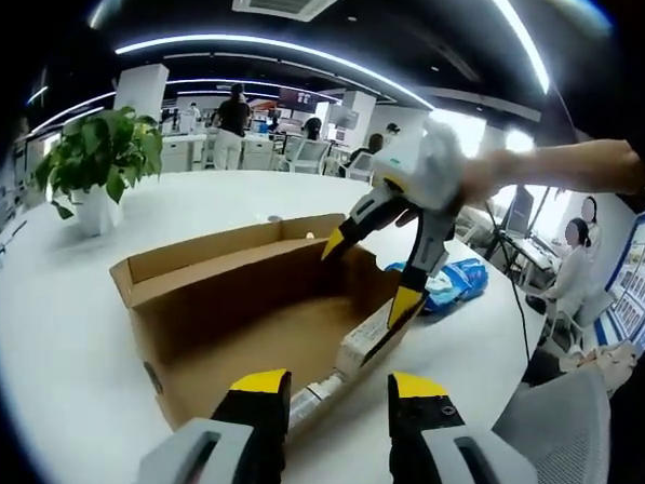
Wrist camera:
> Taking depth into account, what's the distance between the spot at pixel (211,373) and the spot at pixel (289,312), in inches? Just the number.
5.3
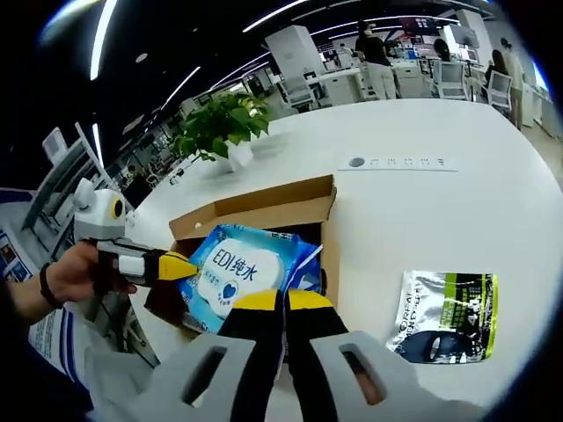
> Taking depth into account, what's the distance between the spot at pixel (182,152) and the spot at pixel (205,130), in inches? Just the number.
5.6
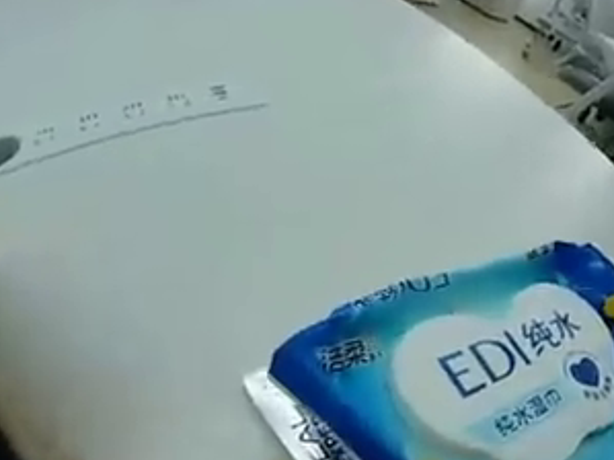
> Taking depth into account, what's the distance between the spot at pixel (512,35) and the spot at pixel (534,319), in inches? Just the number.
155.9
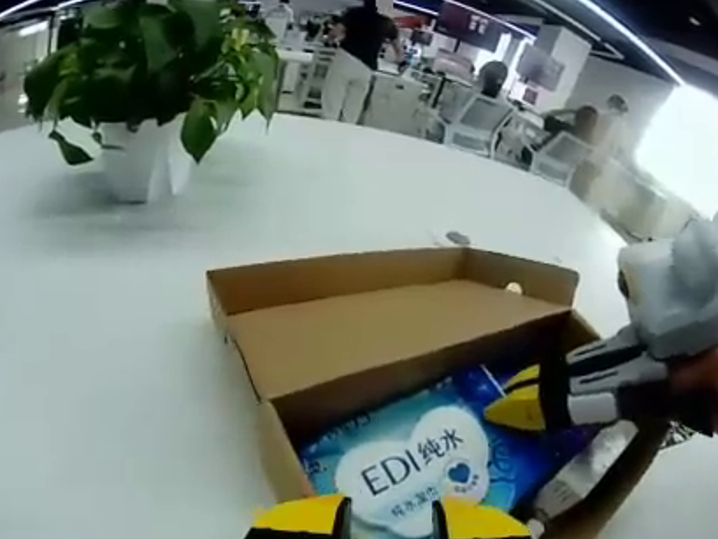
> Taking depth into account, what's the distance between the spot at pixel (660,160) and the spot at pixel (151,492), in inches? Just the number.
212.2
